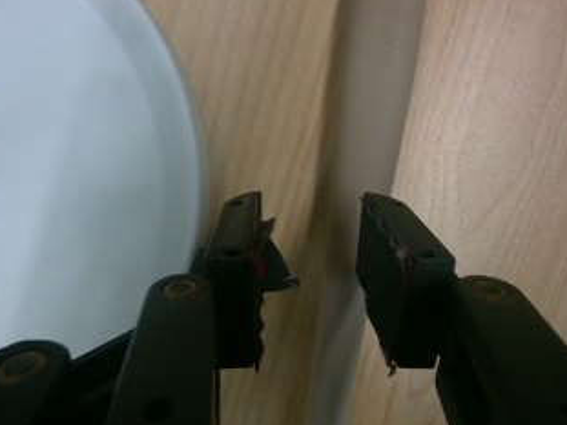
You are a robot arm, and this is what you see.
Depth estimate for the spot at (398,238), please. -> The camera is 8.0 cm from the spot at (398,238).
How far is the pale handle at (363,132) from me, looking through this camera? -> Looks like 13.6 cm.
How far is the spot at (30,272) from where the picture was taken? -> Roughly 13.4 cm from the viewpoint.
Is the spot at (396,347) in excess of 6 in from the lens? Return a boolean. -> false
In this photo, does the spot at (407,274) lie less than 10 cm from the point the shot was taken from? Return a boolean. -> true
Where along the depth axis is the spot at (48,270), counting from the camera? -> Approximately 13.3 cm.
